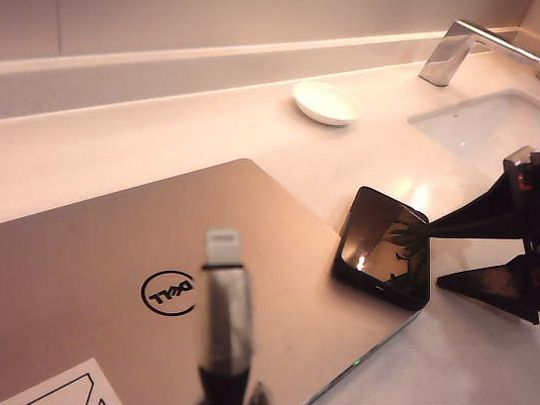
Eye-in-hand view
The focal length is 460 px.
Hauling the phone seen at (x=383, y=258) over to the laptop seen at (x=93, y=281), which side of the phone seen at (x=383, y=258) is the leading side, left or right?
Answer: left
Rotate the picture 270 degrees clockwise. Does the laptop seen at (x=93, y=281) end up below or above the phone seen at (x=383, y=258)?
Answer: below
